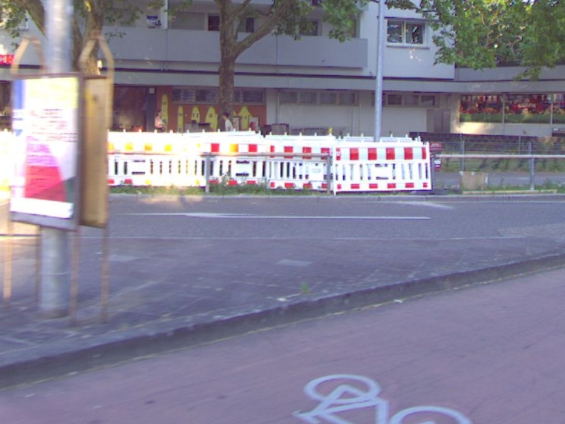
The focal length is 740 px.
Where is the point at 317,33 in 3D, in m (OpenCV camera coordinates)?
(1.66, -8.37, 35.56)

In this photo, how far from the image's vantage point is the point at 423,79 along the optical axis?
120 ft

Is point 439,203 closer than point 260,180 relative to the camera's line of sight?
Yes

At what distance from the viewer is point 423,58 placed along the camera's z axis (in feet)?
126

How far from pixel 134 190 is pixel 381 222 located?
5631 millimetres

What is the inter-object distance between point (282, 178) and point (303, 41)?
69.9 feet

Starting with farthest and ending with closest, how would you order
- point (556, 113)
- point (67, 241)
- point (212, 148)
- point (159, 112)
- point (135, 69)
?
point (556, 113)
point (135, 69)
point (159, 112)
point (212, 148)
point (67, 241)

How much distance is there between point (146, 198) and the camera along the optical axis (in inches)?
538

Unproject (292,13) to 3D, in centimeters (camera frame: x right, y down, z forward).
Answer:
(43, -786, 3000)

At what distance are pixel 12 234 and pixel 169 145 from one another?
1029 cm

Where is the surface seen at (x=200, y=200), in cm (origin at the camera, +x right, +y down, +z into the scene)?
(-152, -21, 1346)

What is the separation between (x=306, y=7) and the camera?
103ft

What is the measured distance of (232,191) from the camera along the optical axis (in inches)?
576

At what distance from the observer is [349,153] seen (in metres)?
15.5

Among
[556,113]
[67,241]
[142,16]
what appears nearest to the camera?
[67,241]

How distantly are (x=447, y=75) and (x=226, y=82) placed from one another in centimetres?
1510

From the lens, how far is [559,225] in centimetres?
1076

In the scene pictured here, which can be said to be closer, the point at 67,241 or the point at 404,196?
the point at 67,241

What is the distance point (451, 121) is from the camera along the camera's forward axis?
3868cm

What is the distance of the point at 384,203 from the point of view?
13.9 metres

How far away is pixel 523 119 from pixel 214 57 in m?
16.0

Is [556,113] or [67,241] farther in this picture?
[556,113]

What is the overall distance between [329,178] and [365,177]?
0.95 metres
